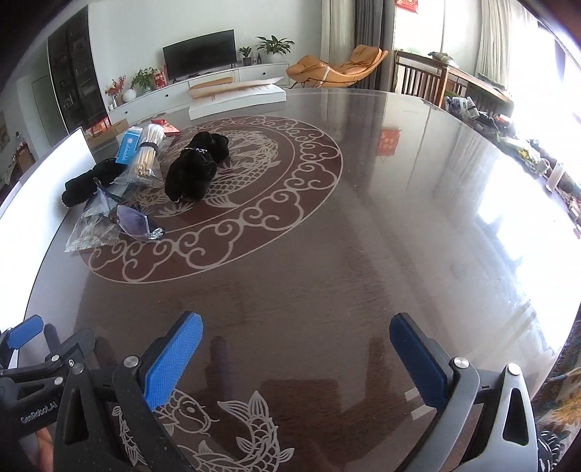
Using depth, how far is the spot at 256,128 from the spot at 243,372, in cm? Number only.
31.9
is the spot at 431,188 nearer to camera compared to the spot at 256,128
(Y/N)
Y
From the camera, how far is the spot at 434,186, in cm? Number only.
21.0
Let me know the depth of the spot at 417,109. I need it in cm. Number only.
41.9
